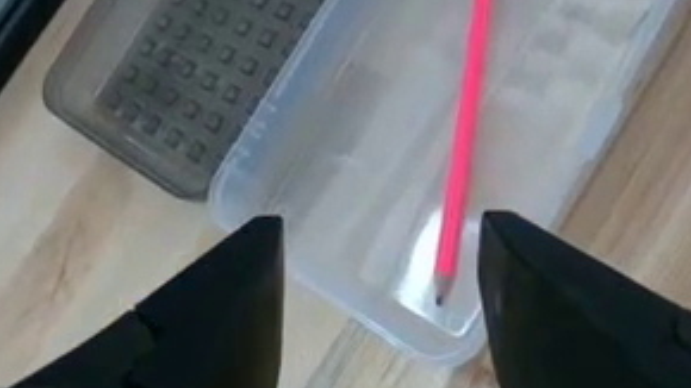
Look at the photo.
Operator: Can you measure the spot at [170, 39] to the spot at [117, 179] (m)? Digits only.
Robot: 0.082
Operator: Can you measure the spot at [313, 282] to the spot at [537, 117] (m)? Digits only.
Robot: 0.119
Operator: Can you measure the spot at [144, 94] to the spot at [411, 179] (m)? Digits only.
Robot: 0.162
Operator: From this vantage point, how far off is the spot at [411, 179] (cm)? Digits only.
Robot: 34.4
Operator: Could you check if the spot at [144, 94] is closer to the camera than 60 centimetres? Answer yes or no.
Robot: yes
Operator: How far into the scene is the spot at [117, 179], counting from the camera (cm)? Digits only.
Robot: 41.0
